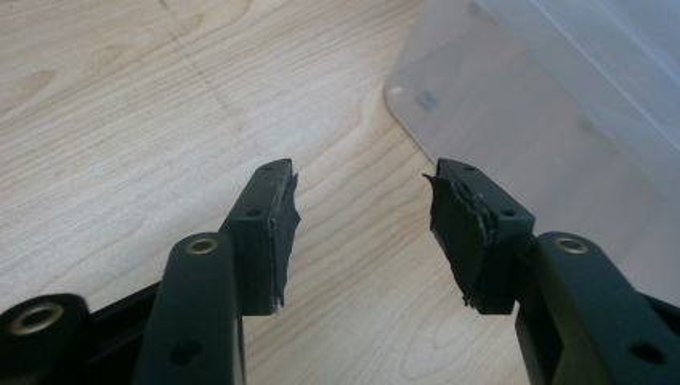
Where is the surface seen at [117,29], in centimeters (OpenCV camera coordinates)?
(-12.4, -9.1, 19.3)

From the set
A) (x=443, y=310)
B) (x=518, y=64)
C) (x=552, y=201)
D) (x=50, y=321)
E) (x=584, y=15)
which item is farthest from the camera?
(x=443, y=310)

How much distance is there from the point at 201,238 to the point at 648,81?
13.3cm

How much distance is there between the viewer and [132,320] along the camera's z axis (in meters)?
0.07

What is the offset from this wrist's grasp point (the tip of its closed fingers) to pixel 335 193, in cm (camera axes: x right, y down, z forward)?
(-0.7, 0.5, 7.8)

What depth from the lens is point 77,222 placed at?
15.6 cm

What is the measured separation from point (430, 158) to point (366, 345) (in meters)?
0.11

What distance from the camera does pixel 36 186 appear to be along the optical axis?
15.8cm

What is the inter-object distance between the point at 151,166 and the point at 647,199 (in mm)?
205

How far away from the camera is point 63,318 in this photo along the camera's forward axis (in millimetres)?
57

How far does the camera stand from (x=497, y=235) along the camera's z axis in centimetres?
7.9

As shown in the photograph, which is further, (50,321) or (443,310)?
(443,310)

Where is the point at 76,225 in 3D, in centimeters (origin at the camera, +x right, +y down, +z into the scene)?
(-11.9, 1.5, 15.6)

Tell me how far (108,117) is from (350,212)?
0.13 meters

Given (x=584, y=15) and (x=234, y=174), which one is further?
(x=234, y=174)

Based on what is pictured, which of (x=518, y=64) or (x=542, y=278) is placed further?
(x=518, y=64)

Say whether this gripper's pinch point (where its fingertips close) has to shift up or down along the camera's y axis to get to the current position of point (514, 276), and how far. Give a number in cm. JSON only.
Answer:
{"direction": "down", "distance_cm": 2.4}

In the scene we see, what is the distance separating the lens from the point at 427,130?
7.61 inches

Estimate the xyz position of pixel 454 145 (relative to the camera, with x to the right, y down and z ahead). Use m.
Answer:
(0.060, -0.025, 0.183)

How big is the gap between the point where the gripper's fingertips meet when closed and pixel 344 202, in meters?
0.08

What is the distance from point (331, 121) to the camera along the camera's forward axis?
20.0 centimetres

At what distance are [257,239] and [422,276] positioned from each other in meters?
0.12

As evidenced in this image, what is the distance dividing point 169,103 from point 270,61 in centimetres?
6.2

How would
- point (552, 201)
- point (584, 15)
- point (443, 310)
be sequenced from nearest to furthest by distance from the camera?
point (584, 15) → point (552, 201) → point (443, 310)

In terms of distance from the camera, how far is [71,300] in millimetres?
60

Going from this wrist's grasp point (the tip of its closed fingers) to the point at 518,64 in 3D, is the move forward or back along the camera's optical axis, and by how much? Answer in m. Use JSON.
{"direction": "forward", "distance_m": 0.023}

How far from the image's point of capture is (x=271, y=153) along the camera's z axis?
0.612 feet
